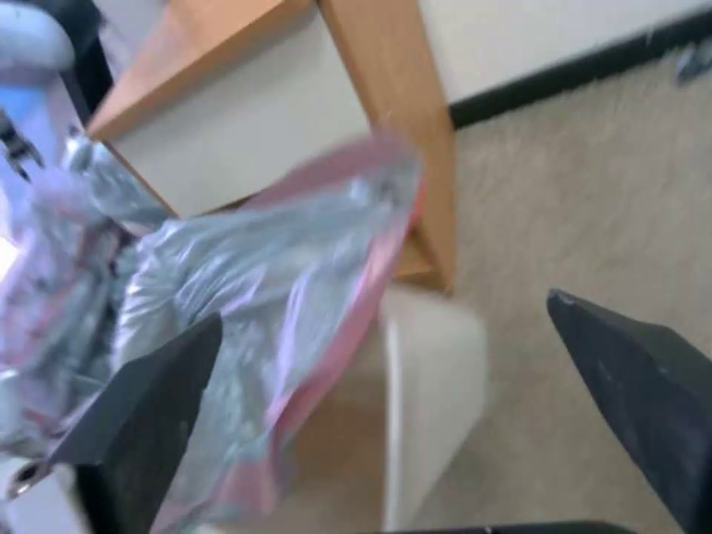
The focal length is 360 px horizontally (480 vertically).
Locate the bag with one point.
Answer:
[245, 297]

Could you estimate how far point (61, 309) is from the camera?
2.758ft

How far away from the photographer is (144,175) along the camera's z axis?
0.536 meters

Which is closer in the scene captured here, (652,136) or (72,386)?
(652,136)

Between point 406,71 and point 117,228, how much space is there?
866 mm

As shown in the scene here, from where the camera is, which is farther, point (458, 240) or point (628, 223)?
point (458, 240)

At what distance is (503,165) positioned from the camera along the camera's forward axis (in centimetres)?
69.3

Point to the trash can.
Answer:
(434, 392)

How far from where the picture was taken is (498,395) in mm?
532

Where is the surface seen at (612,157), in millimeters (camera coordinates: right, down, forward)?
(427, -139, 595)

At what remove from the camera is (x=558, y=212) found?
602mm

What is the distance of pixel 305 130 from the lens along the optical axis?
1.487ft

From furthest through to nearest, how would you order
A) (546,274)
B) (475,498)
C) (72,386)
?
(72,386)
(546,274)
(475,498)

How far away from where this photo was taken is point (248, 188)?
536 mm

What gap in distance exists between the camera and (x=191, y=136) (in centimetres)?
47.4

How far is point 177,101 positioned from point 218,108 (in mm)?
48

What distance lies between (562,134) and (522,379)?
36.2 centimetres

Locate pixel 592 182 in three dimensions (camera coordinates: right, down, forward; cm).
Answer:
(39.2, -10.8, 59.5)

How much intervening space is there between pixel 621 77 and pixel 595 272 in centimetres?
31.4
